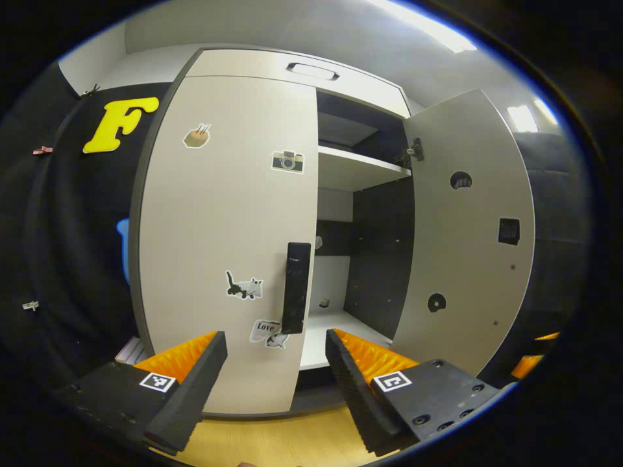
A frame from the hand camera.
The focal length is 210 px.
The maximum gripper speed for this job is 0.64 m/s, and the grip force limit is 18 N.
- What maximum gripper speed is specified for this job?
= 0.64 m/s
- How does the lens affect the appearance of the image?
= The wide-angle lens produces a curved, fisheye-like view with dark corners.
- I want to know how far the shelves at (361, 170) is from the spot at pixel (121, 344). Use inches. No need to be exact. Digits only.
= 43
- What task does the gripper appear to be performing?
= Opening or closing a cabinet door
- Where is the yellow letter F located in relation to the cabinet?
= The yellow letter F is on the dark fabric to the left of the cabinet.
